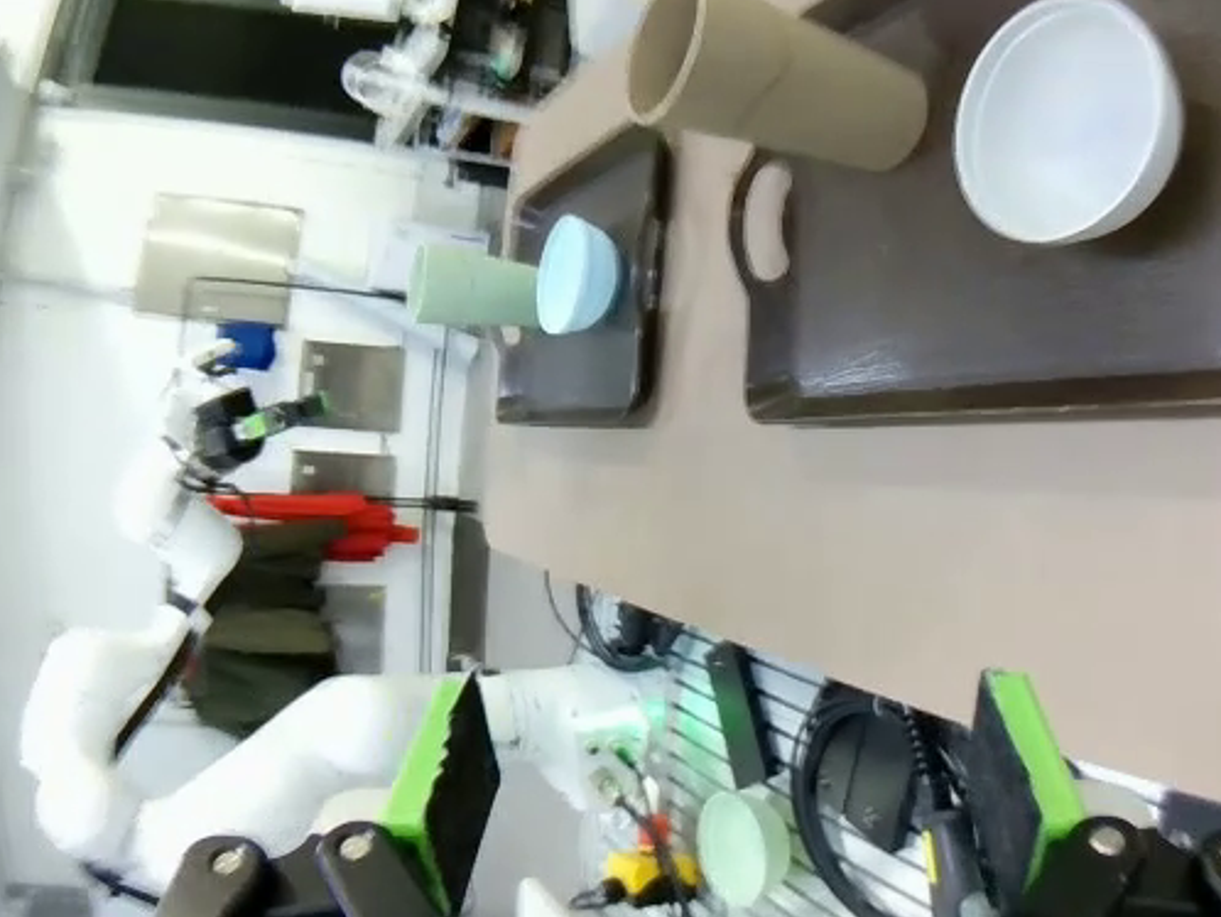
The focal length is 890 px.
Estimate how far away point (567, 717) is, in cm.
99.8
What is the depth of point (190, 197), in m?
3.732
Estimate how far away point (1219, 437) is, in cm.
33.5
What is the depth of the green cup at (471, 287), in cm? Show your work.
Physical size ≈ 7.8 cm
Edges: (471, 251), (471, 324)
Size in pixels = 324 - 251 = 73 px
Distance = focal length × physical size / size in pixels = 890 × 7.8 / 73 = 95.1 cm
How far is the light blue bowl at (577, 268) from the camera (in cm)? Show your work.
Physical size ≈ 10.6 cm
Edges: (578, 216), (578, 329)
Size in pixels = 329 - 216 = 113 px
Distance = focal length × physical size / size in pixels = 890 × 10.6 / 113 = 83.5 cm
